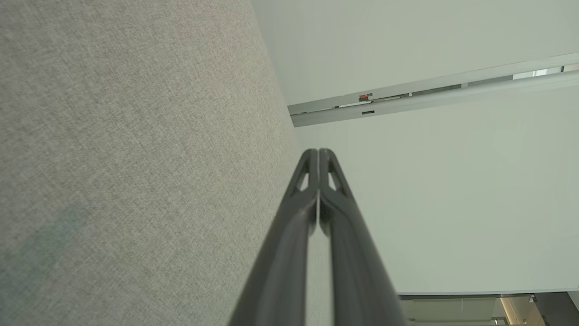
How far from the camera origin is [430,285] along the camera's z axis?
1130 millimetres

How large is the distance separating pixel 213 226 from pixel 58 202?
0.114 m

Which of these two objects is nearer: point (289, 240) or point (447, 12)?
point (289, 240)

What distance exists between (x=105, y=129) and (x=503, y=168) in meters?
0.948

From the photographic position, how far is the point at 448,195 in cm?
84.0

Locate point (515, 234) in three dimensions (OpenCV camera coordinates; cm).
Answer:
(79.8, 25.6, 85.3)

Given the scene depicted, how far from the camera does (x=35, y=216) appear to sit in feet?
0.409

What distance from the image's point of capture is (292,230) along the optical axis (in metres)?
0.069

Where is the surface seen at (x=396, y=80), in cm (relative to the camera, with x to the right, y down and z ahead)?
(28.6, -22.0, 65.6)

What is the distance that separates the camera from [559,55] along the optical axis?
0.548m

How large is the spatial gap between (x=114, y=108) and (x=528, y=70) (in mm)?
856

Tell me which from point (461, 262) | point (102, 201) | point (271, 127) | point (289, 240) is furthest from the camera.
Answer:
point (461, 262)

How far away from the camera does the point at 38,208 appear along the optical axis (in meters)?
0.126

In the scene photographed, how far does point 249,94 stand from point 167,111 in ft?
0.419

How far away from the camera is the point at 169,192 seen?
0.193 meters

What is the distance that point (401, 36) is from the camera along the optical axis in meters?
0.593

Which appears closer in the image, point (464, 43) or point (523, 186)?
point (464, 43)

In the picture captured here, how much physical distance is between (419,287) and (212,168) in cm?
125.0

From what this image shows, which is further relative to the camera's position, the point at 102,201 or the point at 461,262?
the point at 461,262

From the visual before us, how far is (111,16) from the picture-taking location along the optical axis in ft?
0.530

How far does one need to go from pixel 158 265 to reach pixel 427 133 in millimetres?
752

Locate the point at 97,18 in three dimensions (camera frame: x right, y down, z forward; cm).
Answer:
(-11.5, -8.6, 15.4)

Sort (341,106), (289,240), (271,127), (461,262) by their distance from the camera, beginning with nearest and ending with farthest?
(289,240) < (271,127) < (341,106) < (461,262)
